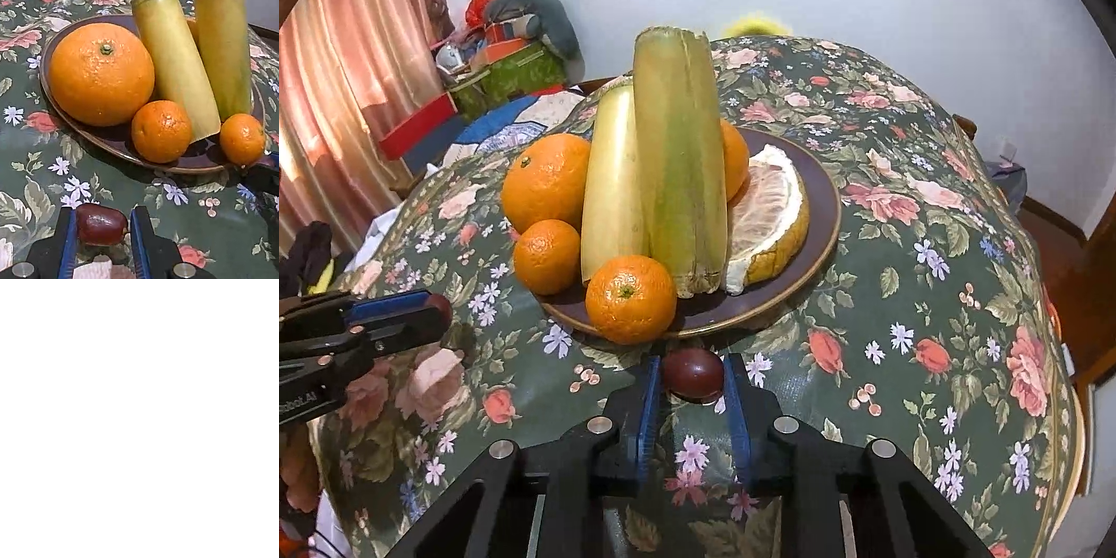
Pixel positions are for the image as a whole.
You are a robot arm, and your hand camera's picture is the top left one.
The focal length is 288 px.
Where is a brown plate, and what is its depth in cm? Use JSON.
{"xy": [58, 104], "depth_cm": 17.3}
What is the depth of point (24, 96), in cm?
19.5
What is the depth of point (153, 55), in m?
0.182
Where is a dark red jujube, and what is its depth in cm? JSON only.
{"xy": [99, 228], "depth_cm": 12.3}
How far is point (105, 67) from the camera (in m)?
0.155
